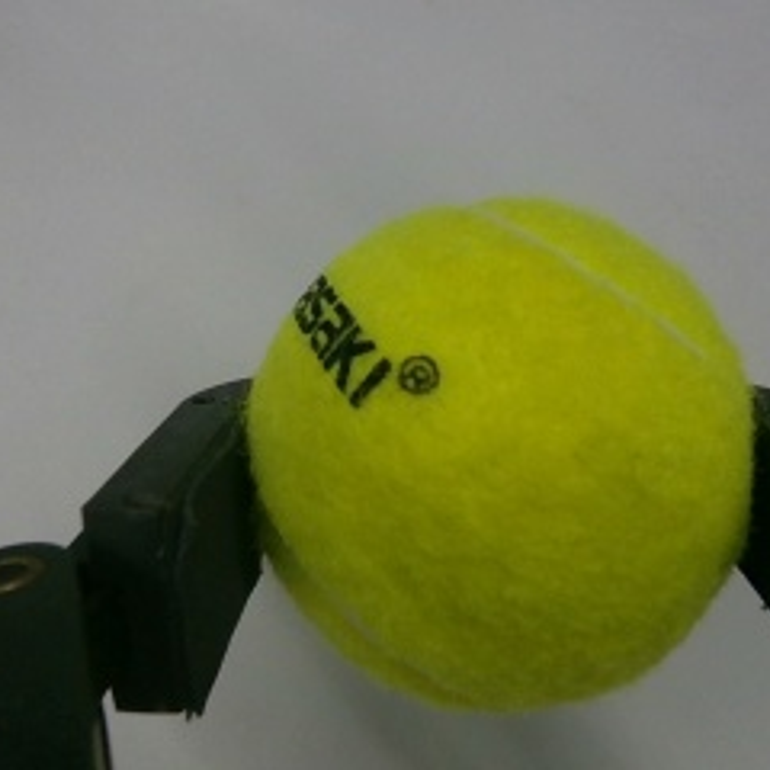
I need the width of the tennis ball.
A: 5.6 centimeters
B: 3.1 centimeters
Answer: A
